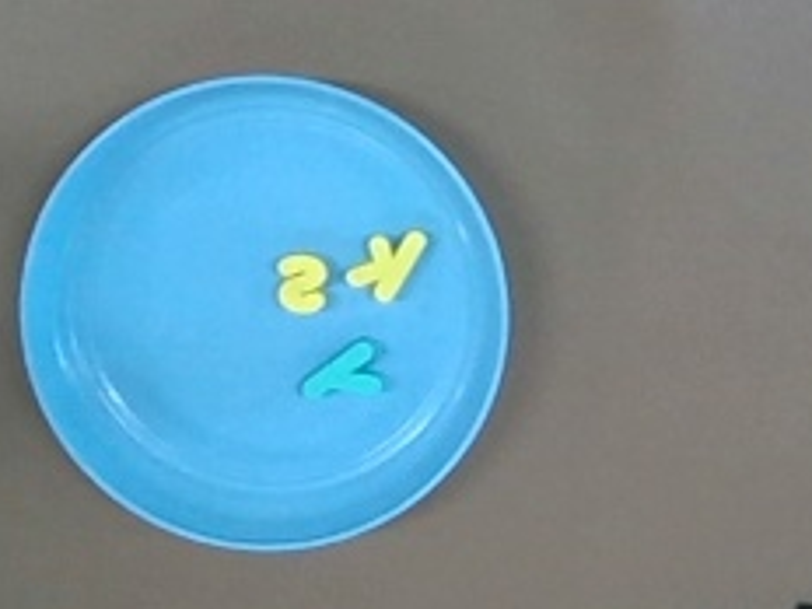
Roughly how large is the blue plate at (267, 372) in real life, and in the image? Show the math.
Physical size ≈ 19.6 cm
Edges: (22, 313), (505, 313)
Size in pixels = 505 − 22 = 483 px
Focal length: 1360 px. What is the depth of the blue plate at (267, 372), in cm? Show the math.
Depth = focal length × physical size / size in pixels = 1360 × 19.6 / 483 = 55.2 cm
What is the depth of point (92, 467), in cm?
55.8
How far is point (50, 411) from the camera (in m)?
0.55
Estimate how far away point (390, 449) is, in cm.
57.2
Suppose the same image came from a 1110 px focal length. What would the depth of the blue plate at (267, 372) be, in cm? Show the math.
Depth = focal length × physical size / size in pixels = 1110 × 19.6 / 483 = 45.0 cm
